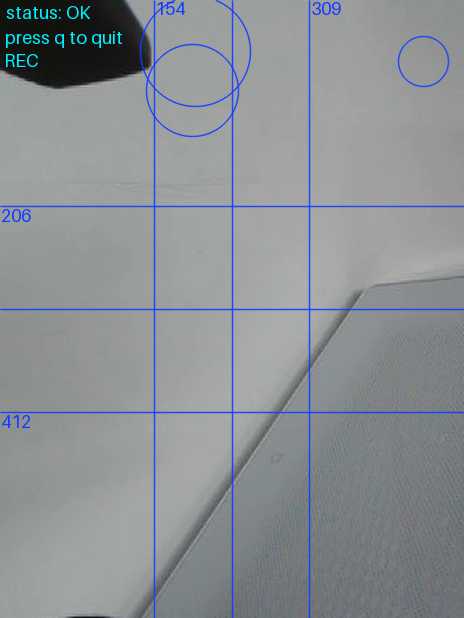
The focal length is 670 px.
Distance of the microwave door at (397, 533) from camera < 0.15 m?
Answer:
No
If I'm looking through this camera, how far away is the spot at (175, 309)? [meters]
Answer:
Around 0.438 m
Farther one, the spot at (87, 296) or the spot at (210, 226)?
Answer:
The spot at (210, 226)
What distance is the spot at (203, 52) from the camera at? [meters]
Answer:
Around 0.468 m
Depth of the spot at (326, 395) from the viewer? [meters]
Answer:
Around 0.464 m
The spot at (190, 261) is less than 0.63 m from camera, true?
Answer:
Yes
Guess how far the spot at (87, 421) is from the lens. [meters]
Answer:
Around 0.394 m
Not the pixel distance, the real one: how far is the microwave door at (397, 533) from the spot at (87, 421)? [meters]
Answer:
Around 0.186 m
